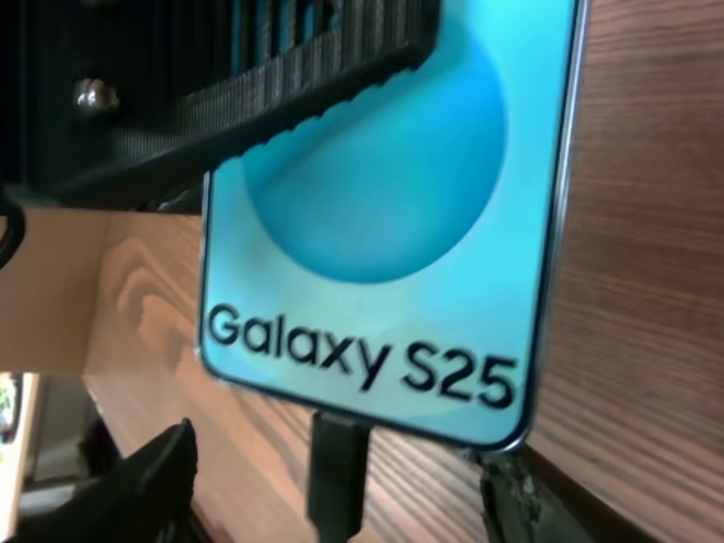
From the camera's perspective on the wrist, up or down to point at the phone?
=> Up.
